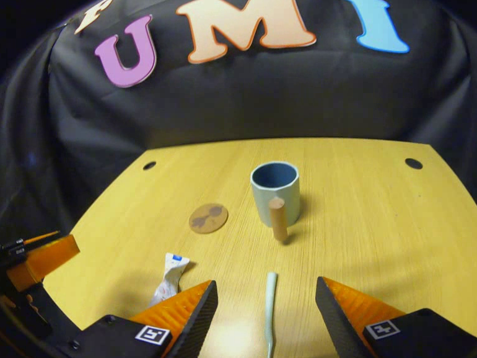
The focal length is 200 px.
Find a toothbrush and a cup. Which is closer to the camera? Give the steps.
Toothbrush: pixel (271, 278), depth ≈ 26.4 cm
Cup: pixel (276, 174), depth ≈ 35.0 cm
Depths: 26.4 < 35.0
Closer: toothbrush
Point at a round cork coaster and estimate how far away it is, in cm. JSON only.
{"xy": [210, 216], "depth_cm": 38.9}
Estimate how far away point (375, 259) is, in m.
0.259
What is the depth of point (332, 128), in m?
0.549
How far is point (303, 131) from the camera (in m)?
0.578
